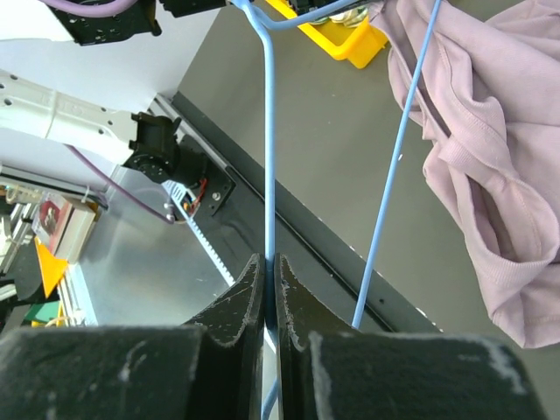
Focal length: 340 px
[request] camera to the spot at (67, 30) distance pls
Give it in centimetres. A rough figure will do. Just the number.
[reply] 29
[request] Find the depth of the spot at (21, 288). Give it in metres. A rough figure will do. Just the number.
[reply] 1.62
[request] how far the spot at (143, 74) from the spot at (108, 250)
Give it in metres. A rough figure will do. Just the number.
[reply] 0.41
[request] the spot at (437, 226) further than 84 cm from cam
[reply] no
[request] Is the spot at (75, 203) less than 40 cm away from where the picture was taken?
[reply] no
